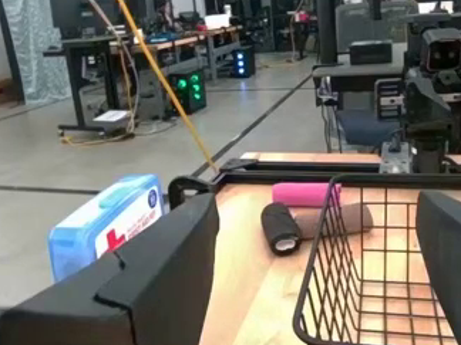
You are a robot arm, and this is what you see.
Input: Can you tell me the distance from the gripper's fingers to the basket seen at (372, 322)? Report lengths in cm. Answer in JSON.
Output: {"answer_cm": 40.6}
